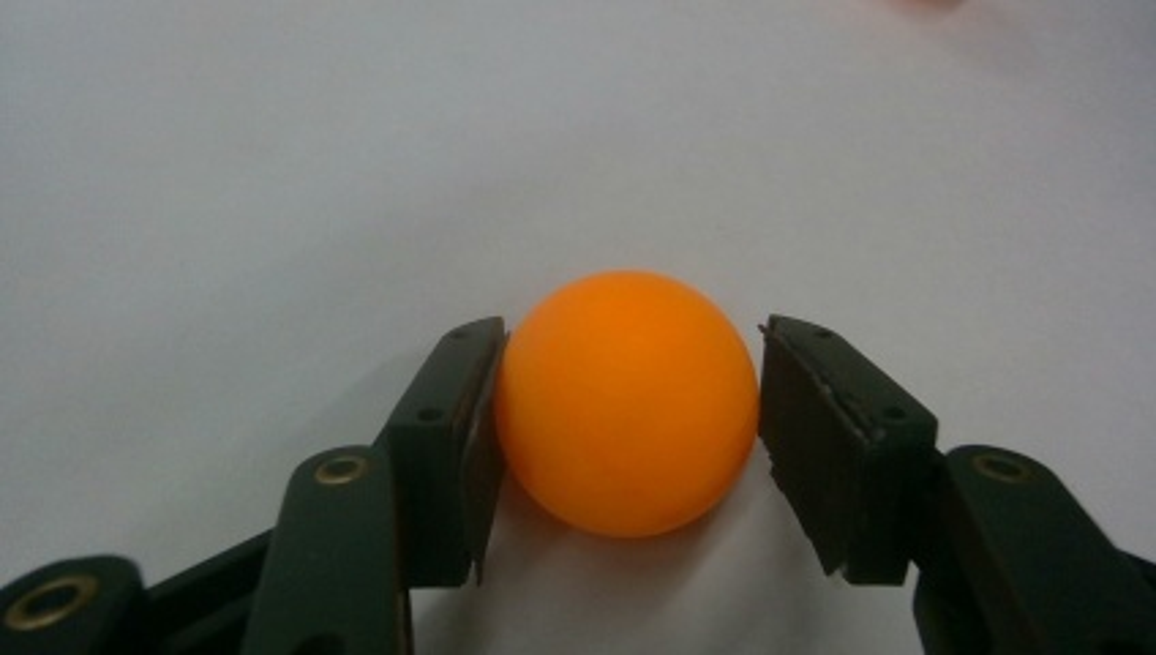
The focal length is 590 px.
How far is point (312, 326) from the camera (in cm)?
11.8
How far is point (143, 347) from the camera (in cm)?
11.2
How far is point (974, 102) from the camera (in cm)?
17.8
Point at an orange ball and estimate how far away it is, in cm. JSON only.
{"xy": [628, 402], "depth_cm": 6.9}
